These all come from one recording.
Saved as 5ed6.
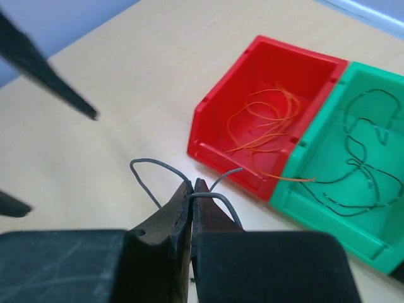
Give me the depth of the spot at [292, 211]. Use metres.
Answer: Roughly 0.259 meters from the viewpoint.
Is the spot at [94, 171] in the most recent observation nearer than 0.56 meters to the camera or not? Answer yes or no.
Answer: yes
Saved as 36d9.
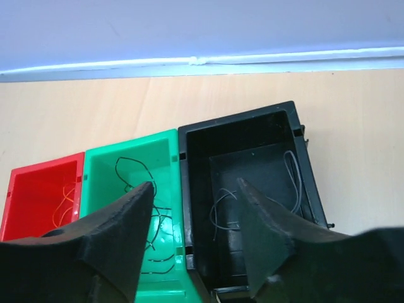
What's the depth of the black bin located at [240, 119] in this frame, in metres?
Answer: 0.241 meters.
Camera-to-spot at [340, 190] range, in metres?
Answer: About 0.264 meters from the camera.
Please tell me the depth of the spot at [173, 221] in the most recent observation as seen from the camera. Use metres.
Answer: Its depth is about 0.229 meters.
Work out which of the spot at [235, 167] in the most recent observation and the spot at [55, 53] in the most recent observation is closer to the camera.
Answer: The spot at [235, 167] in the most recent observation is closest.
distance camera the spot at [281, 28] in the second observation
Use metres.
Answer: Roughly 0.309 meters.
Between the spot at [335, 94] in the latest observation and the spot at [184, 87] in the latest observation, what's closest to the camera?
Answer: The spot at [335, 94] in the latest observation.
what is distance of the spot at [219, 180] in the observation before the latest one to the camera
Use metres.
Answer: Maybe 0.322 meters.
